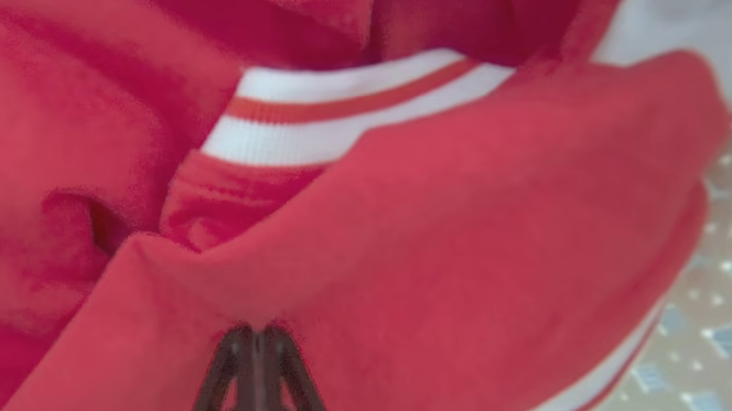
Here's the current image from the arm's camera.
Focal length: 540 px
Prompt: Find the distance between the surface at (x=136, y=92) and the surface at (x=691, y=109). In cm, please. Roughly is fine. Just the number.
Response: 11

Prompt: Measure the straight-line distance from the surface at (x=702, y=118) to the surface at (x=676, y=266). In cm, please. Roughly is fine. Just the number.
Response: 3

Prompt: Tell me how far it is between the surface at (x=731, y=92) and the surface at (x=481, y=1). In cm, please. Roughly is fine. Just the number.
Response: 5

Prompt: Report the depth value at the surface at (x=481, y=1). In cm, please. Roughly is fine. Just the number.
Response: 12

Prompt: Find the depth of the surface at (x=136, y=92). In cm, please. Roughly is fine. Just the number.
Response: 11

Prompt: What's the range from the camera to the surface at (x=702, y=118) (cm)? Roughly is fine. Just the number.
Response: 11

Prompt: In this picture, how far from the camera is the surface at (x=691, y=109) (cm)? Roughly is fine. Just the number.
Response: 11

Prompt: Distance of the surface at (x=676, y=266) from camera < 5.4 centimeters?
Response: no

